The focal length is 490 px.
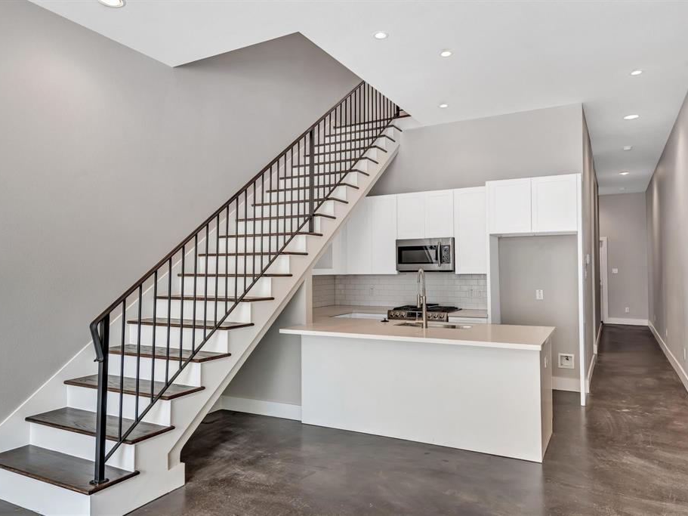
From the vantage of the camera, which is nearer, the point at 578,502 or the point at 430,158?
the point at 578,502

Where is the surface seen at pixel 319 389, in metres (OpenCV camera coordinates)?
(-0.22, 1.18, 4.39)

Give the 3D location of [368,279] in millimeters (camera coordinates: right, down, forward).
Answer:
(332, 300, 6667)

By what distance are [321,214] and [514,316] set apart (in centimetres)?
261

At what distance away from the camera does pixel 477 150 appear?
583 centimetres

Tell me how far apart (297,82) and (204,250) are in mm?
2680

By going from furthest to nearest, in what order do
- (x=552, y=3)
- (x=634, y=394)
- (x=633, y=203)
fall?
(x=633, y=203)
(x=634, y=394)
(x=552, y=3)

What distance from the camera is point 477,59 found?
417cm

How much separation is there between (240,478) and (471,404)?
1.77 m

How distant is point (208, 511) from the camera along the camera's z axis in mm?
2830

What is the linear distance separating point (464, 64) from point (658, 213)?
19.2ft

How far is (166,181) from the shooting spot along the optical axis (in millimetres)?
4445

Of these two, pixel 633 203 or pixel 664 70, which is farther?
pixel 633 203

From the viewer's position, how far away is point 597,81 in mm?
4683

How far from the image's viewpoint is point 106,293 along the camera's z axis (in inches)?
155

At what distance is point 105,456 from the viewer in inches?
111

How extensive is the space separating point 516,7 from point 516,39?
493mm

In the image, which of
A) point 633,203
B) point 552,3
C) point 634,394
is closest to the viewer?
point 552,3

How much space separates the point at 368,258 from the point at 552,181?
2.28m

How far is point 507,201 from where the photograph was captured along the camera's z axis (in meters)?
5.17

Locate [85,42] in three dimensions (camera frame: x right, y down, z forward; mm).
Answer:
(-1997, -1665, 3807)

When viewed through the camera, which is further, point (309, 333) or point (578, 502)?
point (309, 333)

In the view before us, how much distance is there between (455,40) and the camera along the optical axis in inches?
151
